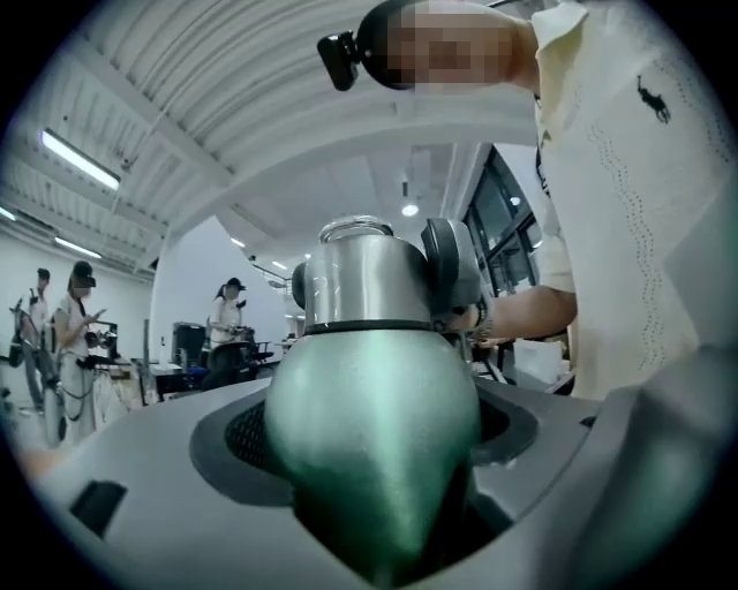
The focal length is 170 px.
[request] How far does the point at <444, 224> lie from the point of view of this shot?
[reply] 7.4 cm
